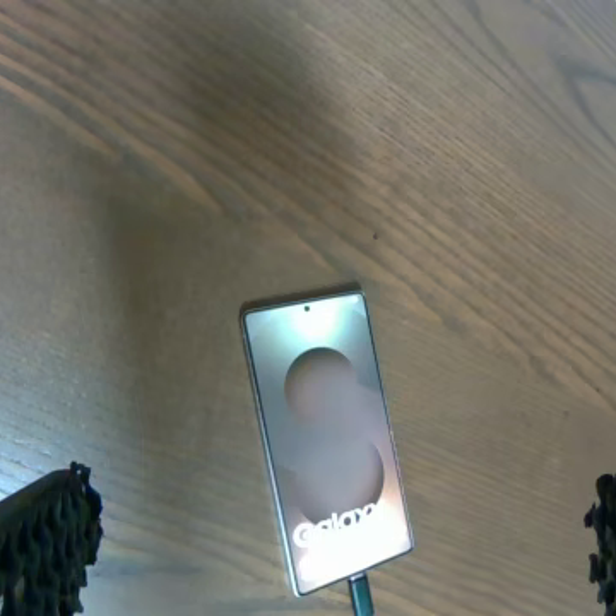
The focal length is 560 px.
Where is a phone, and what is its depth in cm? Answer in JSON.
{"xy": [327, 438], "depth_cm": 32.2}
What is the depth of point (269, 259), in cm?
32.9
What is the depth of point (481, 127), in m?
0.41
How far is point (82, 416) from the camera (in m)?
0.28
